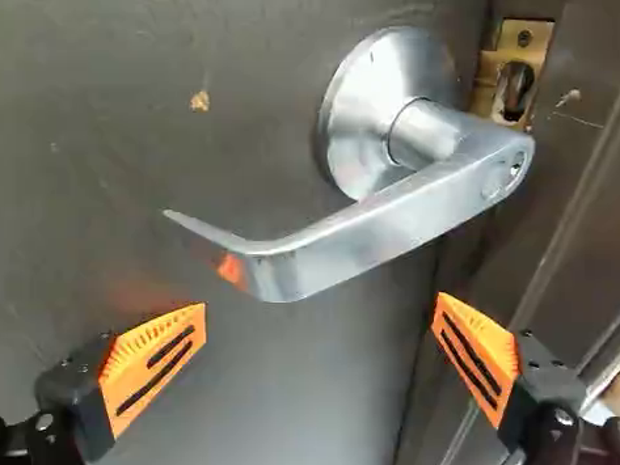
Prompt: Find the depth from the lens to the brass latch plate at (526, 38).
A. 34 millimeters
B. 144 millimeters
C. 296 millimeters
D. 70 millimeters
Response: B. 144 millimeters

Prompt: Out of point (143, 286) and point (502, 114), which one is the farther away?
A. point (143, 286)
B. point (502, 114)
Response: B. point (502, 114)

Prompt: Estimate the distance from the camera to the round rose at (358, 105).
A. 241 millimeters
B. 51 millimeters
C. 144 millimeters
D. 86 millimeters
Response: C. 144 millimeters

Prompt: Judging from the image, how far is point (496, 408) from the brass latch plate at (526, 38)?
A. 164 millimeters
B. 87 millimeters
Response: A. 164 millimeters

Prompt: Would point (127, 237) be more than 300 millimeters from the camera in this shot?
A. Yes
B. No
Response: B. No

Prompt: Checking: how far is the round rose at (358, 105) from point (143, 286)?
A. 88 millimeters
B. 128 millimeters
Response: B. 128 millimeters

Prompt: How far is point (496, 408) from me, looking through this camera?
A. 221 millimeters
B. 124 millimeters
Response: B. 124 millimeters

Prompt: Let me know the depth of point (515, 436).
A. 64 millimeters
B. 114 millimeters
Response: B. 114 millimeters

